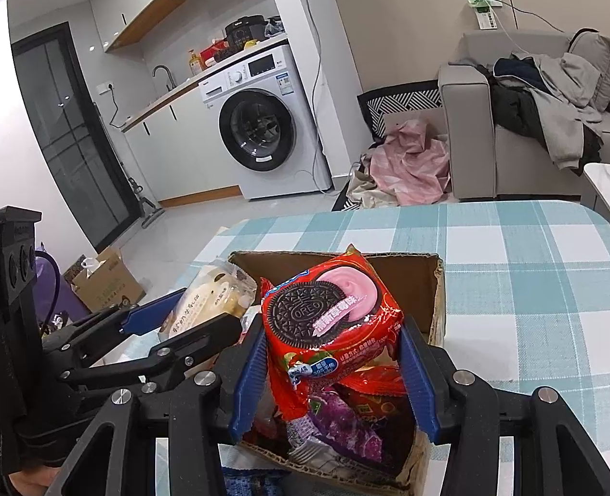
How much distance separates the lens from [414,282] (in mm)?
240

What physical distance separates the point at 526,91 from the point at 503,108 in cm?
22.8

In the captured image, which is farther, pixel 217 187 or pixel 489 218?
pixel 217 187

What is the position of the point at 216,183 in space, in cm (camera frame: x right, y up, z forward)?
(-78.6, 56.1, 247.3)

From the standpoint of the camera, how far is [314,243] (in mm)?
512

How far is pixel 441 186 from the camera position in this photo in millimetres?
1306

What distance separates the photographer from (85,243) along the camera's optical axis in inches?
64.59

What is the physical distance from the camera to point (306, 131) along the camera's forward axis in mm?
1631

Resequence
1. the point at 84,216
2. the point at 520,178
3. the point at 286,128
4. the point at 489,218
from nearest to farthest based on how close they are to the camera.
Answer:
the point at 489,218, the point at 520,178, the point at 286,128, the point at 84,216

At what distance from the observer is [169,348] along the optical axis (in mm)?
129

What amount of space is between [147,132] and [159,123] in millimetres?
247

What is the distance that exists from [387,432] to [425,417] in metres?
0.132

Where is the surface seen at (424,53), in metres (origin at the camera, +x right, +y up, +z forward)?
(0.817, 1.405, 1.655)

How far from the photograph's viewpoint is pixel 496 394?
0.061m

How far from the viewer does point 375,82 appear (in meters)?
1.971

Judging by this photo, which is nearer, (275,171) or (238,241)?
(238,241)

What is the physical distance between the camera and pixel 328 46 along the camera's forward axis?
1.455m

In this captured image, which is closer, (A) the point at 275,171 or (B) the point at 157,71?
(A) the point at 275,171

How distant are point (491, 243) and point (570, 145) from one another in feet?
3.169

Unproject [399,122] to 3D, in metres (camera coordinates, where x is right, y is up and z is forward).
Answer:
(0.693, 0.949, 2.005)

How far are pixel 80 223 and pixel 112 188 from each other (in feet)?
1.723

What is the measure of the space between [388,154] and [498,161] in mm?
860

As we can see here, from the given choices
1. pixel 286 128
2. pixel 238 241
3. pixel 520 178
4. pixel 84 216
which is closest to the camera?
pixel 238 241
